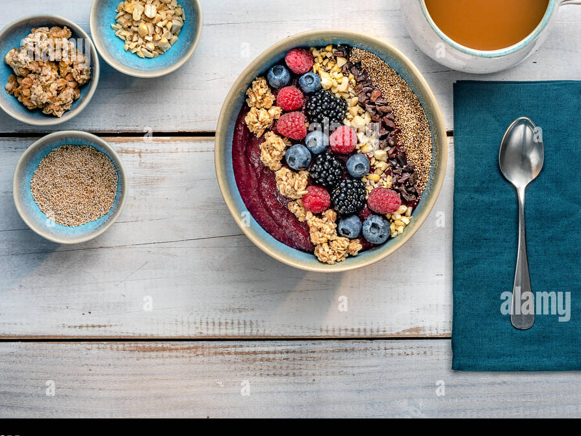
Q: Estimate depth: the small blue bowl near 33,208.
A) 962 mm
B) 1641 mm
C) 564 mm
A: C
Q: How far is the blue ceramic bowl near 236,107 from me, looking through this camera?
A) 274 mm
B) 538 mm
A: B
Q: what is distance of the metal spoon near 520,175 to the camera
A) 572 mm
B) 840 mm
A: A
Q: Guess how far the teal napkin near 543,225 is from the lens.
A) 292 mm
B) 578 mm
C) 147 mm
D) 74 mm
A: B
